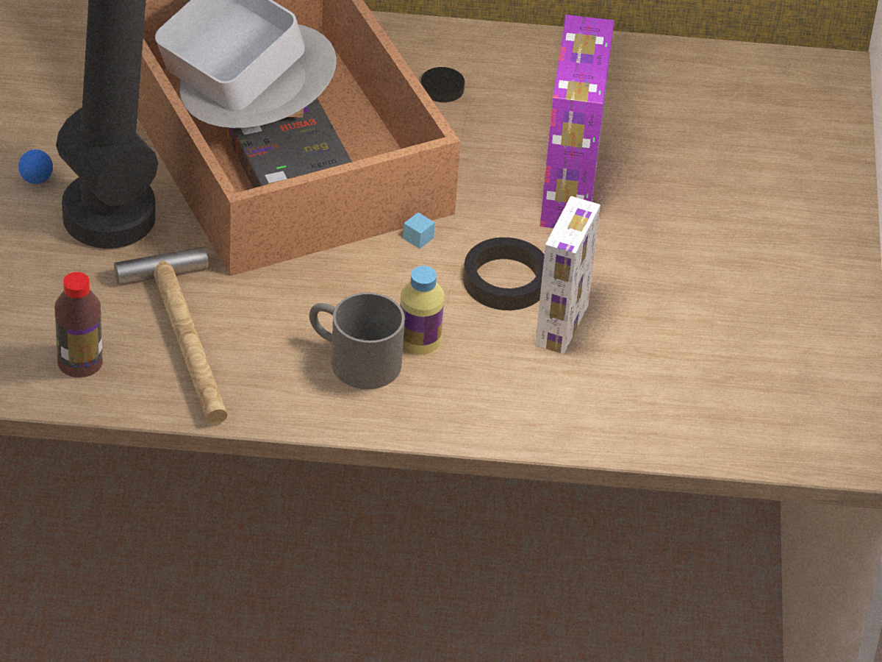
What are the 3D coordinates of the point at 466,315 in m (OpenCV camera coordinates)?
(0.030, -0.019, 3.600)

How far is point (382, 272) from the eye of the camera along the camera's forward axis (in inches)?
143.50

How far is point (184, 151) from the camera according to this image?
12.030 ft

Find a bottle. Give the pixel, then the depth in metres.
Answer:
(78, 327), 3.436 metres

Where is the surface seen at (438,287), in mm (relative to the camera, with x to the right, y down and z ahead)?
(-3, -51, 3507)

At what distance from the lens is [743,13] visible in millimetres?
4023

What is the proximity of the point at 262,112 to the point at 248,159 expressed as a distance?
60mm

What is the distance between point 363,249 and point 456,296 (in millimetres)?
137

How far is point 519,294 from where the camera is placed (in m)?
3.60

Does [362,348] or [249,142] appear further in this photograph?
[249,142]

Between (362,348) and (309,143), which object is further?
(309,143)

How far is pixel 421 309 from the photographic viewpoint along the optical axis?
3.50 m

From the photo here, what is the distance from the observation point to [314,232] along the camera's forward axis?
11.939 ft

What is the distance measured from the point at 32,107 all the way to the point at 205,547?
930 mm

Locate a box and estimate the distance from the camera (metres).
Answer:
(567, 274), 3.472 metres

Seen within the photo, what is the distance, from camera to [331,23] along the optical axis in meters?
3.92

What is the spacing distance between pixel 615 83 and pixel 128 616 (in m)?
1.12

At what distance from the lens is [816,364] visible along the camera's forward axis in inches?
140.61
